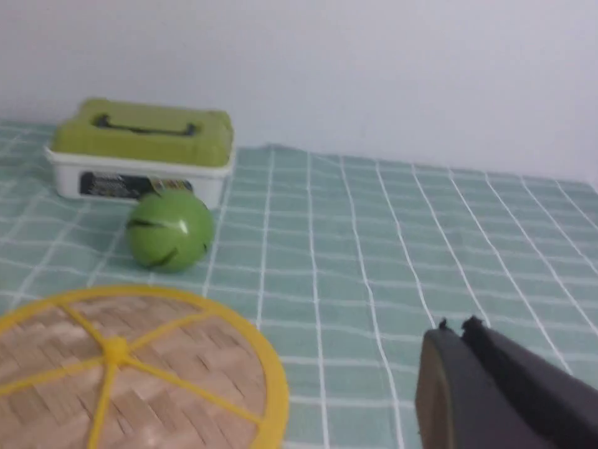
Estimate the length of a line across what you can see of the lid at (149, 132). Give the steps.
Physical span ≈ 18.1 cm
Edges: (61, 124), (232, 140)
Apparent span = √((232 − 61)² + (140 − 124)²) = 172 px
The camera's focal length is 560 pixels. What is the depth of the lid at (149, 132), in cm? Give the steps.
Depth = focal length × physical span ÷ apparent span = 560 × 18.1 ÷ 172 = 58.9 cm
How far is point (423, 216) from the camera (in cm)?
63.9
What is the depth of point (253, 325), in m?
0.448
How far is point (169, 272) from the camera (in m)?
0.493
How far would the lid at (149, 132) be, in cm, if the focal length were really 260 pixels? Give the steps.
Depth = focal length × physical span ÷ apparent span = 260 × 18.1 ÷ 172 = 27.4 cm
